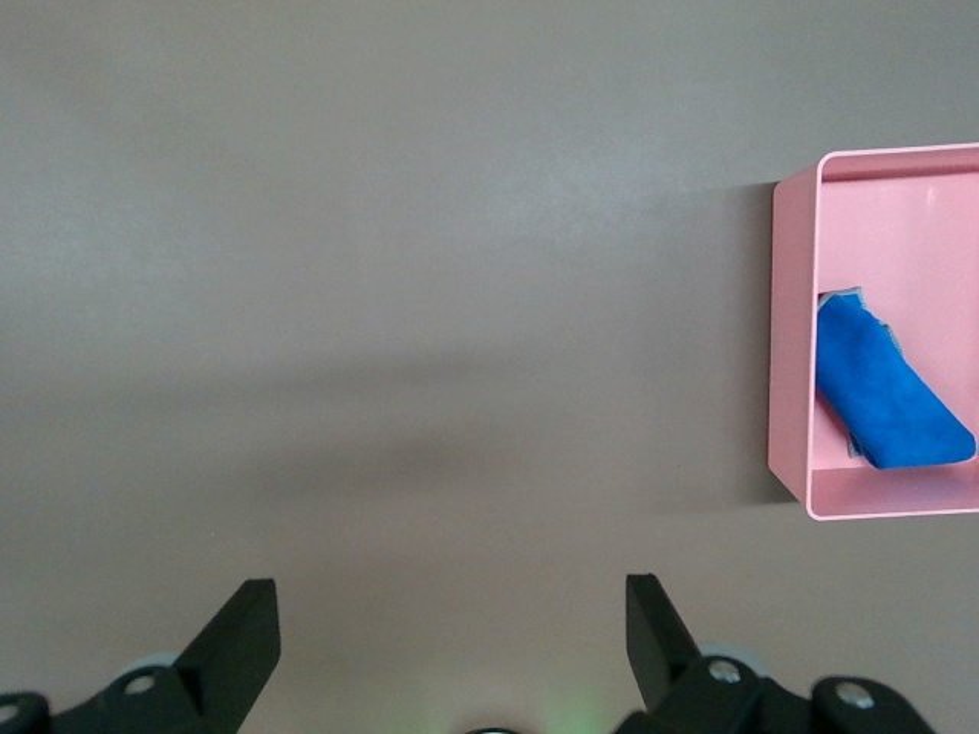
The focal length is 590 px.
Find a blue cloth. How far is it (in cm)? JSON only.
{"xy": [889, 402], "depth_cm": 57.2}
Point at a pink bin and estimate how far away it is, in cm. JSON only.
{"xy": [791, 337], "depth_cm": 55.3}
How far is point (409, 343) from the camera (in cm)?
61.3
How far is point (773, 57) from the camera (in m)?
0.560
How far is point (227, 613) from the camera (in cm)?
12.9
